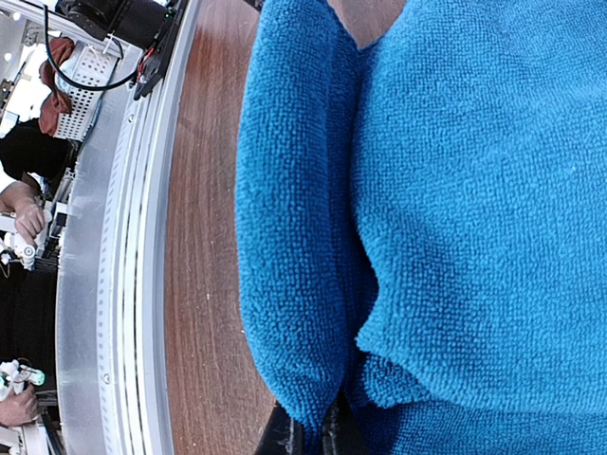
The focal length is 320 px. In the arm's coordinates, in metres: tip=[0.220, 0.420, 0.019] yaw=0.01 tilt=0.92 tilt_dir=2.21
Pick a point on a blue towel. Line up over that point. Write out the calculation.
Blue towel: at (422, 170)
Spot straight below the gripper: (335, 390)
Gap right in the picture ≈ 0.043 m
Gap up in the picture ≈ 0.061 m
Picture right, in the arm's axes = (cos(yaw), sin(yaw)) = (cos(0.01), sin(0.01)) = (1.000, 0.010)
Picture up, in the arm's axes = (-sin(yaw), cos(yaw)) = (-0.010, 1.000)
Move = gap right * picture right + gap up * picture up = 0.043 * (1.000, 0.010) + 0.061 * (-0.010, 1.000) = (0.042, 0.061) m
New position = tip + move = (0.220, 0.420) + (0.042, 0.061) = (0.262, 0.481) m
Distance to move = sqrt(0.042^2 + 0.061^2) = 0.074 m
Lined up before the move (within 0.02 m)? 0.074 >= 0.02, so no
